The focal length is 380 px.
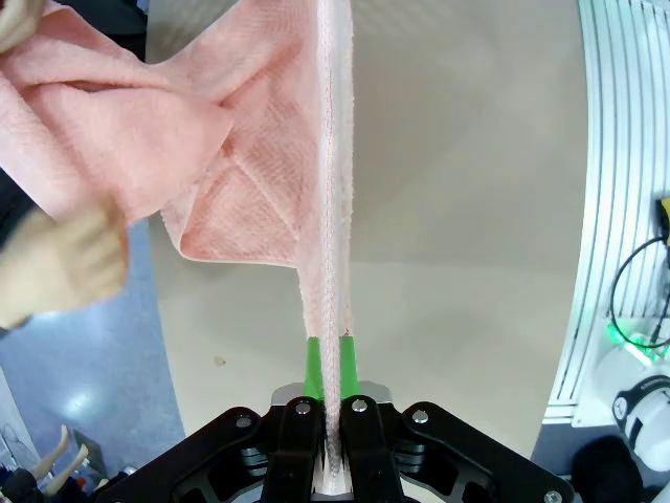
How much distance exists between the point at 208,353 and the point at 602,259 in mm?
673

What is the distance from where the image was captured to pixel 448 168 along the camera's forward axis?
423mm

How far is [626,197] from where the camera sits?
509mm

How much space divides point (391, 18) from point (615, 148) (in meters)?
0.43

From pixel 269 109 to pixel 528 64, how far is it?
1.055 ft

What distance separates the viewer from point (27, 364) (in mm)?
2056

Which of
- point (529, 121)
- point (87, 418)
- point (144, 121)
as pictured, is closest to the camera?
point (144, 121)

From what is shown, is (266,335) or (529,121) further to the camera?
(266,335)

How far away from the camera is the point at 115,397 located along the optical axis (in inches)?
74.24

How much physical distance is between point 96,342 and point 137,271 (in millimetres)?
603

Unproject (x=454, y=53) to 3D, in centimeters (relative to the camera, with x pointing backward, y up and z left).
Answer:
(-38.7, 23.9, -14.3)

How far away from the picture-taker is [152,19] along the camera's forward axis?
1.453 feet

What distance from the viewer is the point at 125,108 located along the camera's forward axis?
0.31 m

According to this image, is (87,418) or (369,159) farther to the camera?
(87,418)

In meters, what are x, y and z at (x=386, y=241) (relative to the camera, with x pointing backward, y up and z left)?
(-0.459, 0.020, -0.065)

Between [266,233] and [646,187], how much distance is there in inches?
25.16

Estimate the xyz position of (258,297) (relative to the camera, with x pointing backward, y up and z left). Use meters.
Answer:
(-0.512, -0.054, 0.103)

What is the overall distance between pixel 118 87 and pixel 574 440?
80.36 inches

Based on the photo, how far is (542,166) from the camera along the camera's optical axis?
1.308ft

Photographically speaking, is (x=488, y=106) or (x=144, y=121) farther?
(x=488, y=106)

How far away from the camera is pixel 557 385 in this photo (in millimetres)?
610

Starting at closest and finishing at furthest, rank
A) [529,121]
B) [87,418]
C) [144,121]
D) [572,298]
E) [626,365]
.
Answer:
[144,121], [529,121], [572,298], [626,365], [87,418]

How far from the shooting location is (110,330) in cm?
175.9
